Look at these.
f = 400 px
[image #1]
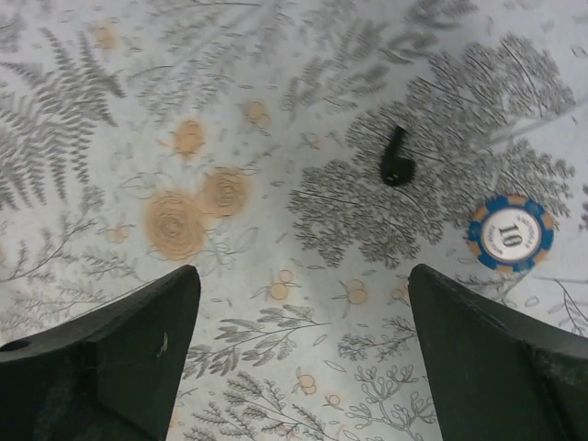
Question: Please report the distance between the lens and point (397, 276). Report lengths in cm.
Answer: About 22.0 centimeters

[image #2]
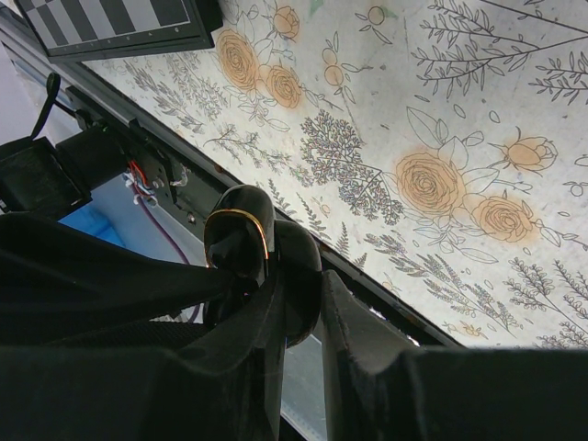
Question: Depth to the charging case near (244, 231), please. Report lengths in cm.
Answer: About 13.5 centimeters

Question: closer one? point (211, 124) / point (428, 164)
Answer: Point (428, 164)

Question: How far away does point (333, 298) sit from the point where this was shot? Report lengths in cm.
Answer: About 10.5 centimeters

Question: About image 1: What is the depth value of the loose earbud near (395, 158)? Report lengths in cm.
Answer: About 20.7 centimeters

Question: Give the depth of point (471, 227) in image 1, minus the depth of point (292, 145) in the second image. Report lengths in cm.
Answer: -7.0 centimeters

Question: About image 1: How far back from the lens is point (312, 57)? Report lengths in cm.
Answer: About 21.3 centimeters

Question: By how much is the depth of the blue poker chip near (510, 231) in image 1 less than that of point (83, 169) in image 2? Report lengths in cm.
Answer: 24.6 centimeters

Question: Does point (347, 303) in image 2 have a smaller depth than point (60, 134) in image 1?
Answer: Yes

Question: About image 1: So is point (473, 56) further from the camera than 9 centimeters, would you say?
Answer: Yes

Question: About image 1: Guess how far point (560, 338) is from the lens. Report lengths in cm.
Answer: About 7.8 centimeters

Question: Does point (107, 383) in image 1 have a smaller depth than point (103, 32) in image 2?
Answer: Yes

